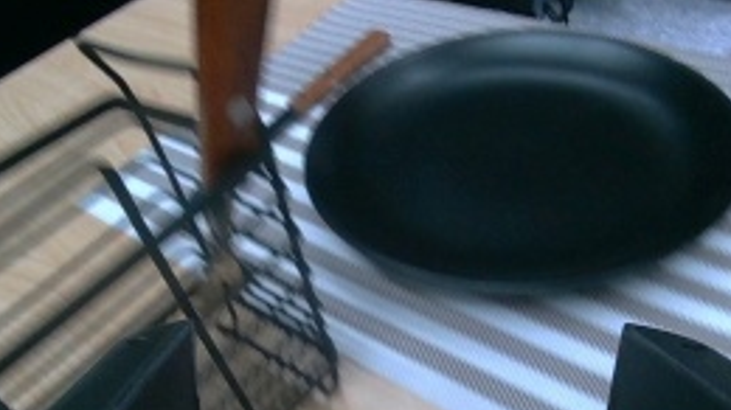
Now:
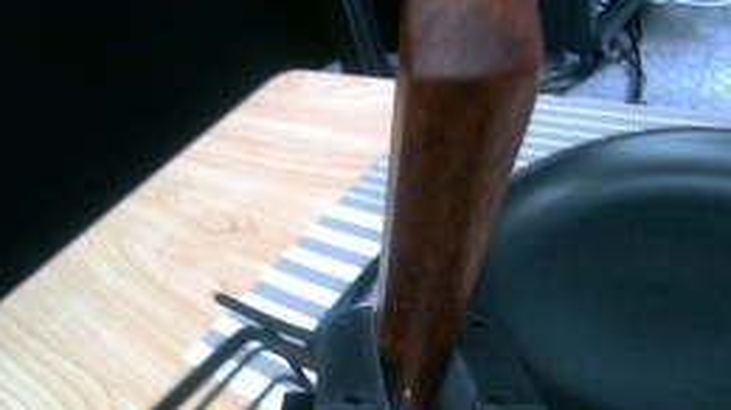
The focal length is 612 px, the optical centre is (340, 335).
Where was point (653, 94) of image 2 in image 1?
hidden
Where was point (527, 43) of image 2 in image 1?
moved
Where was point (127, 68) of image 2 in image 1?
out of view
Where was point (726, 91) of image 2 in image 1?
hidden
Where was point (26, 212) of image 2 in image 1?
out of view
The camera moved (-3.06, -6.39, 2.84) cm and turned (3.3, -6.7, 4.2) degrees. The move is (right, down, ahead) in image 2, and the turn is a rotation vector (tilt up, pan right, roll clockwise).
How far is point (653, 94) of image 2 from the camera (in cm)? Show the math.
Same point in image 1: hidden, so can't triangulate
Estimated depth ≈ 135.5 cm
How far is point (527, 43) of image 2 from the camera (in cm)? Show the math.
Same point in image 1: it moved, so can't triangulate
Estimated depth ≈ 5.2 cm
